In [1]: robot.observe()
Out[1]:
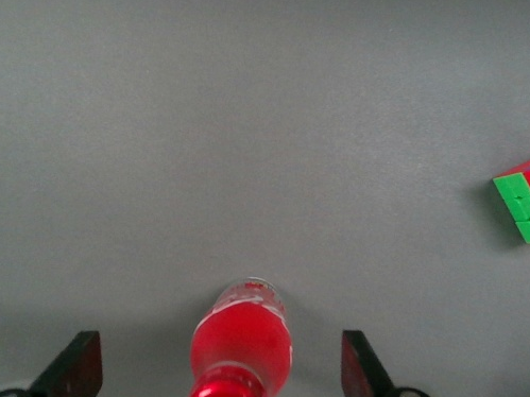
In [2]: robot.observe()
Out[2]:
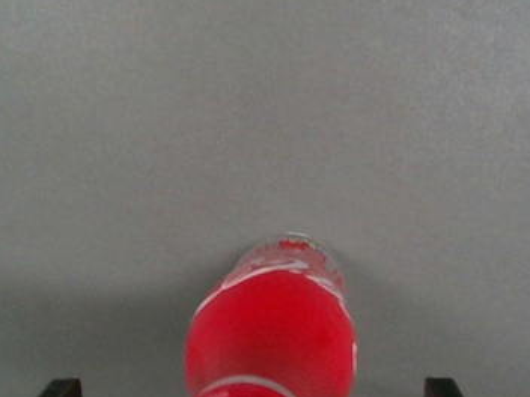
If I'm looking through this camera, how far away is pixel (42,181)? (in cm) 29.1 centimeters
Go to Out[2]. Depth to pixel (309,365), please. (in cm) 14.7 centimeters
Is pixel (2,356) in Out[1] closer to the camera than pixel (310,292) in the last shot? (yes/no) no
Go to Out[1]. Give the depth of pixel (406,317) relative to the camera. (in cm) 31.8 centimeters
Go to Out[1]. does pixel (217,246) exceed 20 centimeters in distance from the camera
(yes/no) yes
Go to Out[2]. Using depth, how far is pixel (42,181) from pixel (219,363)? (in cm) 18.3 centimeters
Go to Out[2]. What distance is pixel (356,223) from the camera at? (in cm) 28.1 centimeters
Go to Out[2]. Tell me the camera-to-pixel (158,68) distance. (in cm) 28.4 centimeters
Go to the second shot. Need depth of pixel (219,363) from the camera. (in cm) 14.5 centimeters
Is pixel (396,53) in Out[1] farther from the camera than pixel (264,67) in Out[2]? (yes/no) yes
